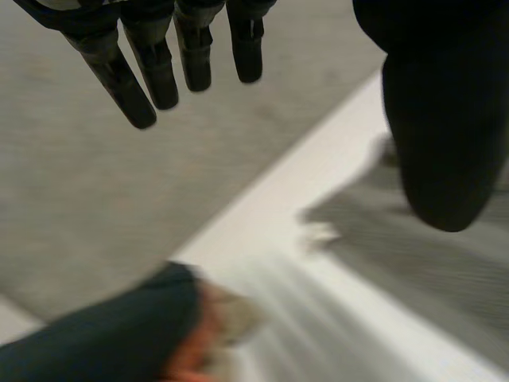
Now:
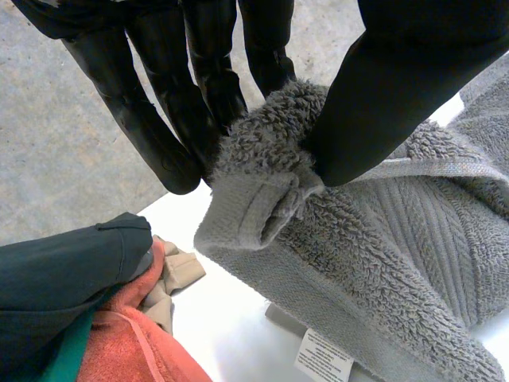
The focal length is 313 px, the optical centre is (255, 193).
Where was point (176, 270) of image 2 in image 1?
[233, 319]
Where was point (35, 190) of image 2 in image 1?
[74, 246]
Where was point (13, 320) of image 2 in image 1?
out of view
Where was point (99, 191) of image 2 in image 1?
[136, 237]
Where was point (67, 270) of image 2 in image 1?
[121, 347]
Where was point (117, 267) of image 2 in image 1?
[172, 331]
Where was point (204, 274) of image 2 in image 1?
[263, 319]
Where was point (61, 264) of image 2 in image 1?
[113, 341]
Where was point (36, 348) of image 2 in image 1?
out of view
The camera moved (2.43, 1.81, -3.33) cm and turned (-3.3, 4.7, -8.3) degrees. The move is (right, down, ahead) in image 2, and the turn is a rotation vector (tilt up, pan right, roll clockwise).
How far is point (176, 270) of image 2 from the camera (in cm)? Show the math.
Same point in image 1: (233, 319)
Lens distortion: small
Without the rotation = (233, 319) rotated by (3.3, -4.7, 8.3) degrees = (191, 294)
Shift in y = 294 - 270 = 24 px
Pixels from centre = 294 - 193 = 101 px
Depth = (focal length * move down - pixels from centre * move ahead) / shift = (313 * 1.81 - 101 * (-3.33)) / 24 = (566.53 - (-336.33)) / 24 = 902.86 / 24 = 37.6 cm
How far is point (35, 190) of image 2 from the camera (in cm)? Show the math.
Same point in image 1: (74, 246)
Lens distortion: small
Without the rotation = (74, 246) rotated by (3.3, -4.7, 8.3) degrees = (34, 200)
Shift in y = 200 - 190 = 10 px
Pixels from centre = 200 - 193 = 7 px
Depth = (focal length * move down - pixels from centre * move ahead) / shift = (313 * 1.81 - 7 * (-3.33)) / 10 = (566.53 - (-23.31)) / 10 = 589.84 / 10 = 59.0 cm
